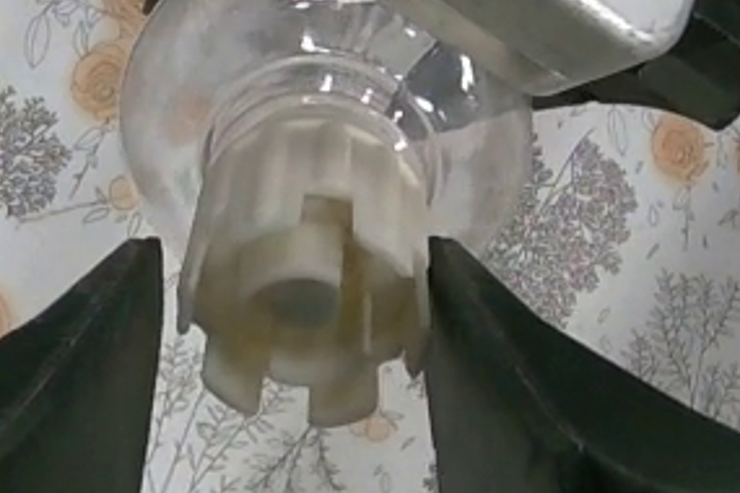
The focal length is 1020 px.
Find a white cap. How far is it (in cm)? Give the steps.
Pixel: (302, 289)
Edge pixels: (303, 115), (303, 385)
Span in the image = 385 - 115 = 270 px
Actual span ≈ 3.5 cm
Distance from the camera = focal length · actual span / span in the image = 1020 · 3.5 / 270 = 13.2 cm
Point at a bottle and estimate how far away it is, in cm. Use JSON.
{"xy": [307, 136], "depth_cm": 13.3}
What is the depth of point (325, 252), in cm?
12.2
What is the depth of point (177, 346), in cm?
38.6
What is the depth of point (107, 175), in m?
0.39
